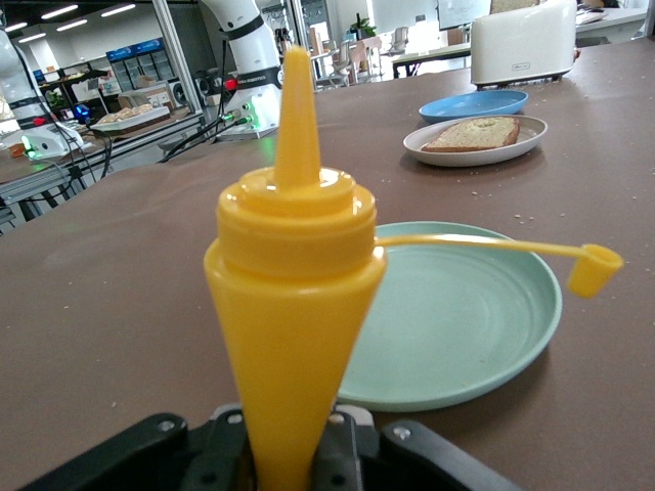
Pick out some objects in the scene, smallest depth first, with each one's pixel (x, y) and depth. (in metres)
- green plate: [445, 325]; 0.258 m
- white plate: [532, 130]; 0.566 m
- bread slice: [477, 134]; 0.578 m
- blue plate: [495, 102]; 0.795 m
- white toaster: [535, 42]; 0.914 m

